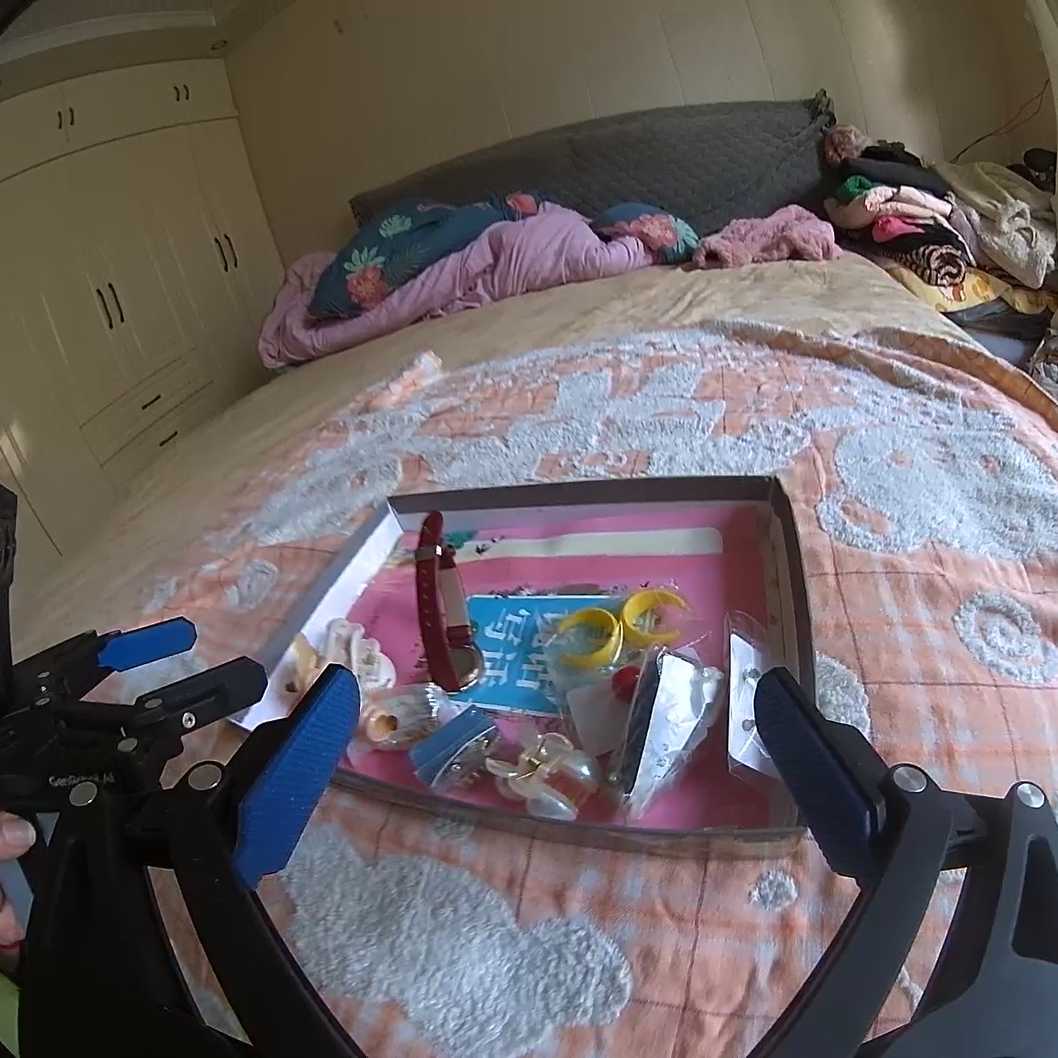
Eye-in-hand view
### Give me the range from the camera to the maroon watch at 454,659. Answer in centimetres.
28

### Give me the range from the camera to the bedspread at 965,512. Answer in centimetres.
27

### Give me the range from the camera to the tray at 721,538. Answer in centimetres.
32

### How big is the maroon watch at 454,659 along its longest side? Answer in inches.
4

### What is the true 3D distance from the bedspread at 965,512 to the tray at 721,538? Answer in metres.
0.20

